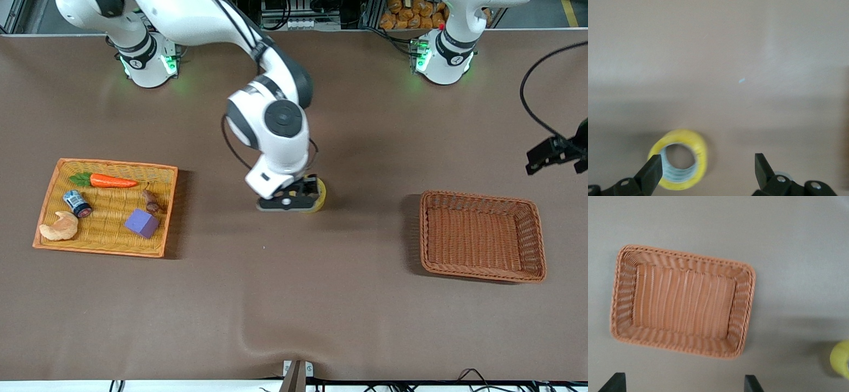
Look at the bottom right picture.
How distant is the basket at pixel [681, 302] from the gripper fingertips? Answer in cm. Roughly is fine. Answer: 40
